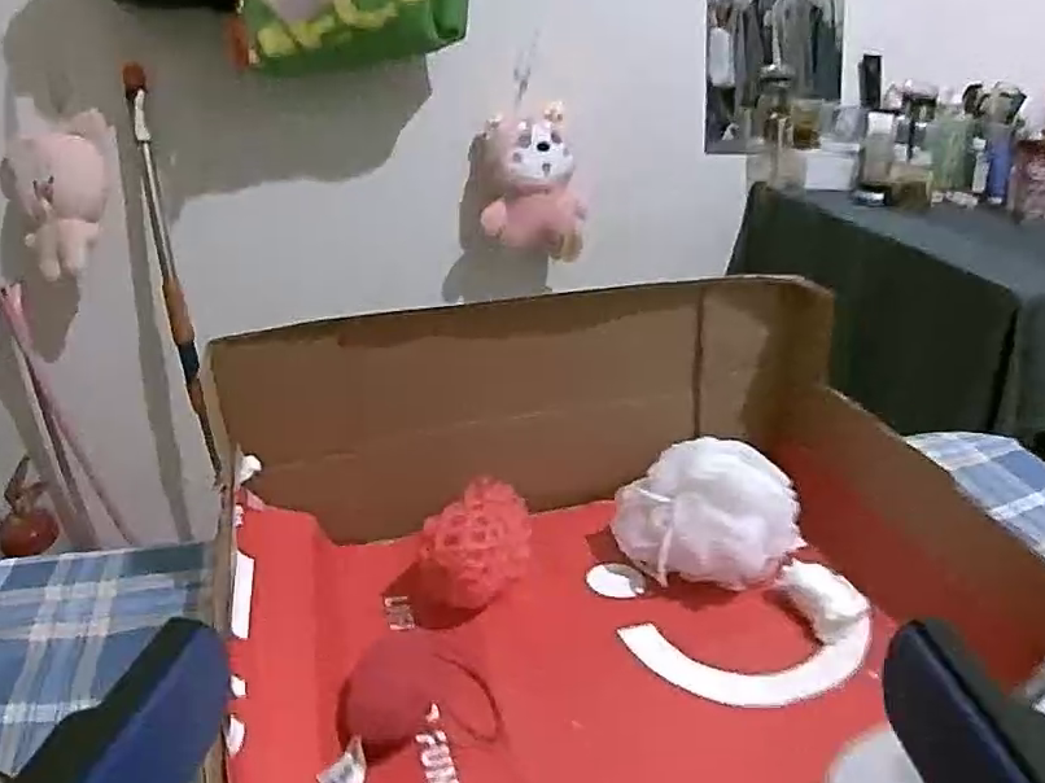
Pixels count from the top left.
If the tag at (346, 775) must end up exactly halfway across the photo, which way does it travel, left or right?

right

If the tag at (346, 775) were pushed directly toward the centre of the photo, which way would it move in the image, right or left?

right

